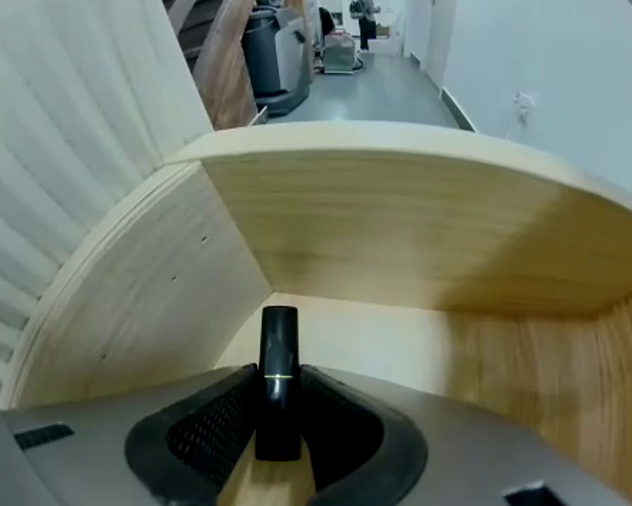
(1) Looking from the camera, how much further away is the point at (296,95) than the point at (248,106) in centimeters? Digits only.
Solution: 27.7
(2) How much more distant from the viewpoint is the point at (373,112) than the point at (152,433) in centimeters? Digits only.
Solution: 136.3
(3) distance from camera to the black lipstick at (276,366) in centimeters? Digits only.
Solution: 9.9
(4) Which object has the greater depth, the point at (236,107) or the point at (411,110)?
Solution: point at (411,110)
(5) How far does the point at (266,355) lie from the point of view of this shot in centimeters? Digits only.
Solution: 10.0
